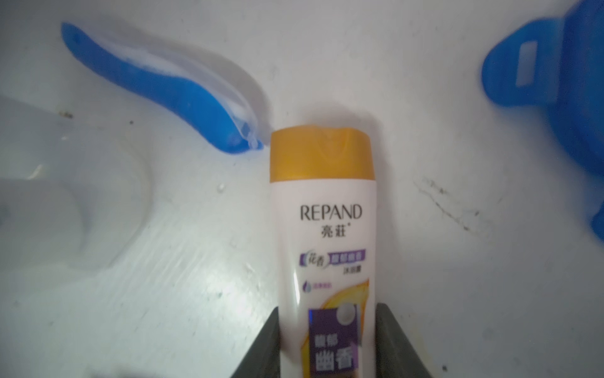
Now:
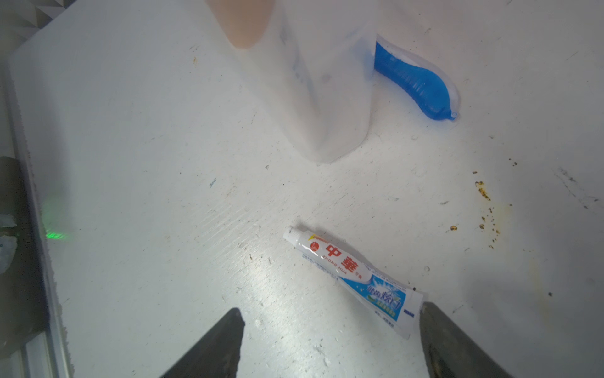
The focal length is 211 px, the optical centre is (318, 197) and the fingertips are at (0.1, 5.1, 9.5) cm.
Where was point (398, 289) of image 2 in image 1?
out of view
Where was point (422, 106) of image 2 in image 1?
[209, 137]
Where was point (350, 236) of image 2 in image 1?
[169, 371]
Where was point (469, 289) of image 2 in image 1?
out of view
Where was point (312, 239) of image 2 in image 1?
out of view
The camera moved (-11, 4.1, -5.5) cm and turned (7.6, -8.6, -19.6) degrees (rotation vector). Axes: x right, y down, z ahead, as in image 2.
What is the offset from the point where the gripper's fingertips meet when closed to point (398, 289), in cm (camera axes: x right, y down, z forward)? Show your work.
Same point in image 1: out of view, so can't triangulate
Estimated depth ≈ 14.7 cm
Right of the camera ≈ 5.5 cm
Down from the camera ≈ 5.9 cm
From the fingertips = (right, down, depth) - fingertips = (5.5, 5.9, 14.7) - (0.1, 5.1, 9.5) = (5.4, 0.8, 5.2) cm
Is that point where the fingertips would close? no
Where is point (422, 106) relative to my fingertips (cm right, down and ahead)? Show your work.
Same point in image 1: (209, 137)
Lens distortion: small
Without the rotation = (209, 137) rotated by (-7.6, 8.6, 19.6) degrees = (268, 144)
Parallax in x = 268 - 422 = -154 px
Pixels from centre = 268 - 318 = -50 px
Depth = (focal length × move right - pixels from centre × move ahead) / parallax = (211 × (-11) - (-50) × (-5.5)) / (-154) = (-2321 - 275) / (-154) = -2596 / (-154) = 16.9 cm
Right of the camera ≈ 8.3 cm
Down from the camera ≈ -6.8 cm
From the fingertips = (right, down, depth) - fingertips = (8.3, -6.8, 16.9) - (0.1, 5.1, 9.5) = (8.2, -11.9, 7.4) cm
Is that point where the fingertips would close? no
